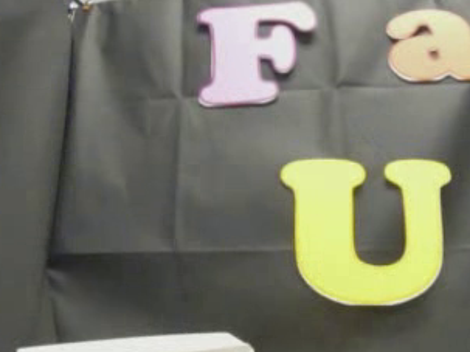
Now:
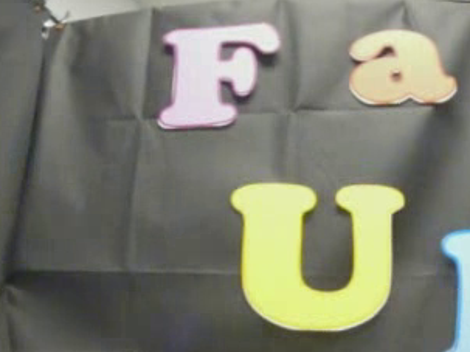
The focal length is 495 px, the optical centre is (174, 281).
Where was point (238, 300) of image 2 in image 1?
[292, 276]
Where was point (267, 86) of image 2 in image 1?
[307, 63]
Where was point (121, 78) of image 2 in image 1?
[156, 57]
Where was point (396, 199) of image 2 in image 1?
[443, 173]
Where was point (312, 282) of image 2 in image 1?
[365, 257]
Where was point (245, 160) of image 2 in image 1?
[290, 137]
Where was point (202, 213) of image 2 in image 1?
[249, 190]
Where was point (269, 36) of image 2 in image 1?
[305, 14]
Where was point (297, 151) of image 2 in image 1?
[341, 127]
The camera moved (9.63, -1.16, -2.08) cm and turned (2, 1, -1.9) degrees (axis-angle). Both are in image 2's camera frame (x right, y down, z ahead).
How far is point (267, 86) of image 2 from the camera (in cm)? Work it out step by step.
In image 1: (307, 63)
Lens distortion: too large to triangulate
Estimated depth ≈ 114.4 cm
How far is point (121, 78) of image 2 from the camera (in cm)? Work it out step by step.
In image 1: (156, 57)
Lens distortion: too large to triangulate
Estimated depth ≈ 127.8 cm
